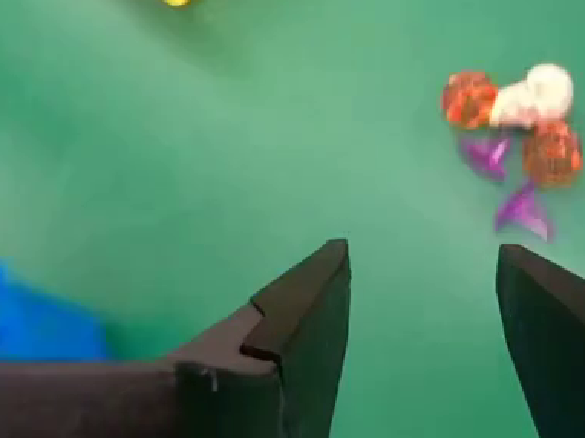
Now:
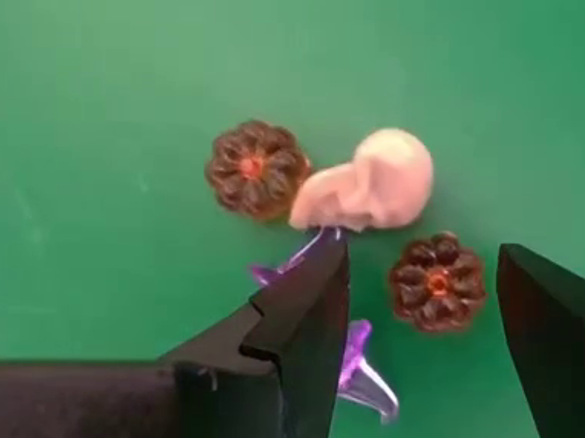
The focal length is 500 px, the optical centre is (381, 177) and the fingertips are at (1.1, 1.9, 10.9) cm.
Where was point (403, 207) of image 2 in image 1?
[556, 106]
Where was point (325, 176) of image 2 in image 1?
[510, 90]
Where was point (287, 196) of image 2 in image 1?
[486, 109]
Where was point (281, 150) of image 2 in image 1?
[480, 86]
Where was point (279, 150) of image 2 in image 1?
[479, 86]
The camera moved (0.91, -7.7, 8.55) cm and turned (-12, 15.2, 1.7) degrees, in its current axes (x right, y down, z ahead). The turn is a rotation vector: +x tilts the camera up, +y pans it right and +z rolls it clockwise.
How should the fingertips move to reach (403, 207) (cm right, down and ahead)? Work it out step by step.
Same point in image 1: (556, 106)
Lens distortion: small
Corrected for the turn = (556, 106) rotated by (12, -15.2, -1.7) degrees = (418, -2)
Disparity in y = -2 - 207 = -209 px
Pixels from centre = -2 - 177 = -179 px
Depth = (focal length · move down - pixels from centre · move ahead) / disparity = (500 · (-7.7) - (-179) · 8.55) / (-209) = (-3850 - (-1530.45)) / (-209) = -2319.55 / (-209) = 11.1 cm
Right of the camera = (x - centre x) · depth / focal length = (403 - 381) · 11.1 / 500 = 0.5 cm
Down from the camera = (y - centre y) · depth / focal length = (207 - 177) · 11.1 / 500 = 0.7 cm
Offset = (right, down, depth) - fingertips = (0.5, 0.7, 11.1) - (1.1, 1.9, 10.9) = (-0.6, -1.2, 0.2) cm
Would the fingertips close on that exact spot? maybe
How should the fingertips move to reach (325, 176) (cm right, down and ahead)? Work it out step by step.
Same point in image 1: (510, 90)
Lens distortion: small
Corrected for the turn = (510, 90) rotated by (12, -15.2, -1.7) degrees = (373, -21)
Disparity in y = -21 - 176 = -197 px
Pixels from centre = -21 - 177 = -198 px
Depth = (focal length · move down - pixels from centre · move ahead) / disparity = (500 · (-7.7) - (-198) · 8.55) / (-197) = (-3850 - (-1692.9)) / (-197) = -2157.1 / (-197) = 10.9 cm
Right of the camera = (x - centre x) · depth / focal length = (325 - 381) · 10.9 / 500 = -1.2 cm
Down from the camera = (y - centre y) · depth / focal length = (176 - 177) · 10.9 / 500 = 0.0 cm
Offset = (right, down, depth) - fingertips = (-1.2, 0.0, 10.9) - (1.1, 1.9, 10.9) = (-2.3, -1.9, 0.0) cm
Would the fingertips close on that exact spot? maybe
